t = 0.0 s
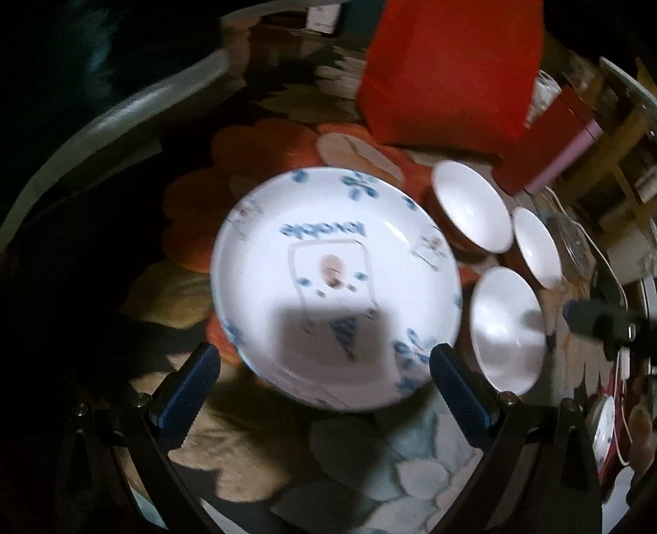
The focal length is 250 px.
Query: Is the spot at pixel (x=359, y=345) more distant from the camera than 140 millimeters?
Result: yep
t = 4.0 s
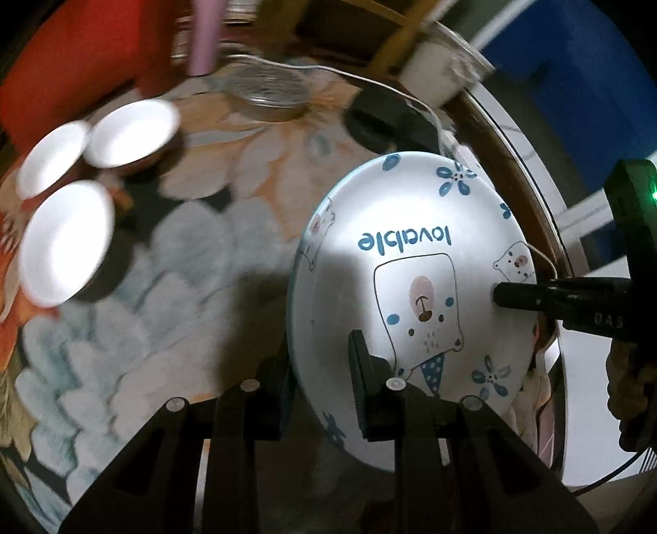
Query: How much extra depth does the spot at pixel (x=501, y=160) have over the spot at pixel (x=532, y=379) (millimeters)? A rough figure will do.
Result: 196
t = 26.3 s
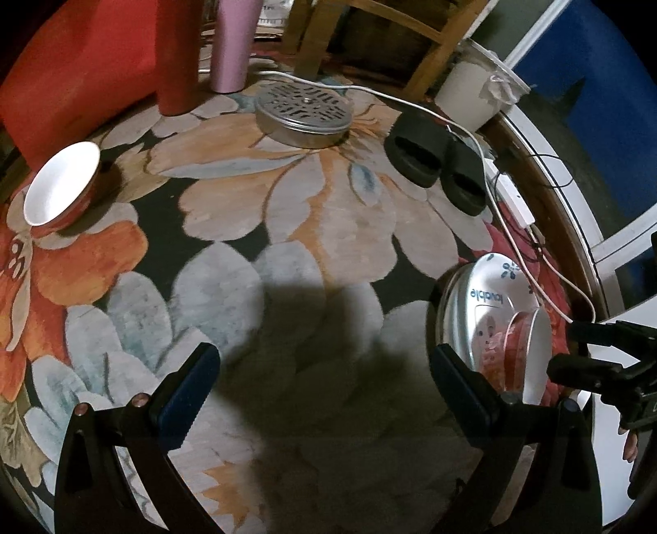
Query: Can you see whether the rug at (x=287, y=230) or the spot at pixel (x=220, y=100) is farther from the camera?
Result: spot at pixel (x=220, y=100)
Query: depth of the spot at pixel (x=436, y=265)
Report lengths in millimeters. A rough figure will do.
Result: 294
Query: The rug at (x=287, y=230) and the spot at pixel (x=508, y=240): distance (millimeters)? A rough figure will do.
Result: 415
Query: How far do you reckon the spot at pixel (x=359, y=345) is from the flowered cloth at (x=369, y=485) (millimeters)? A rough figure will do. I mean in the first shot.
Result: 122
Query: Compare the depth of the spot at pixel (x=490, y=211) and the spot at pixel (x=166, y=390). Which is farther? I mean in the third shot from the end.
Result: spot at pixel (x=490, y=211)
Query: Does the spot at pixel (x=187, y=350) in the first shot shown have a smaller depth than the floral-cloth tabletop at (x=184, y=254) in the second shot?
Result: yep
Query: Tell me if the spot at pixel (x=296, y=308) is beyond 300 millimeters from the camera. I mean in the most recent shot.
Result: nope
